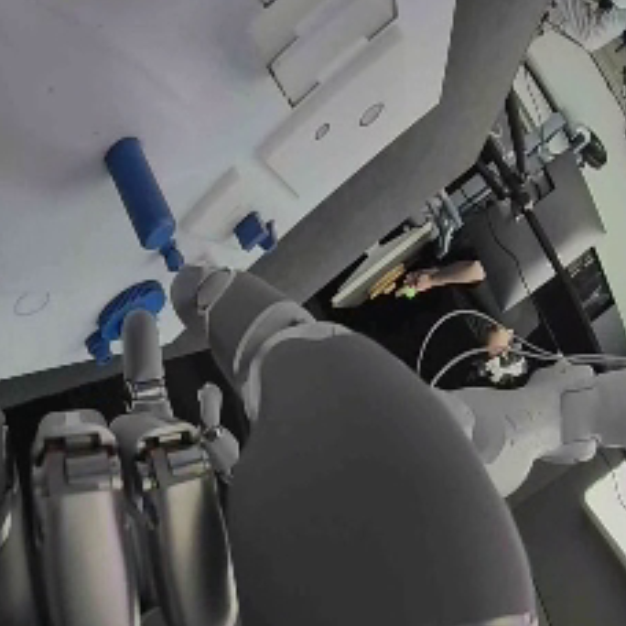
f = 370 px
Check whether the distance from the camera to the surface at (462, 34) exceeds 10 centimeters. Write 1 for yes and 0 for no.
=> 1
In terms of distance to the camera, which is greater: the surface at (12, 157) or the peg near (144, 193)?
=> peg near (144, 193)
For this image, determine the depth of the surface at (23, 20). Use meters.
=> 0.072
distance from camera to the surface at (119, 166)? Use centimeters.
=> 13.3
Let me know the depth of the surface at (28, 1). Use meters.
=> 0.070
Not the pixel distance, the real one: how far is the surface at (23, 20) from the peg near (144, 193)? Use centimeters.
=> 6.9
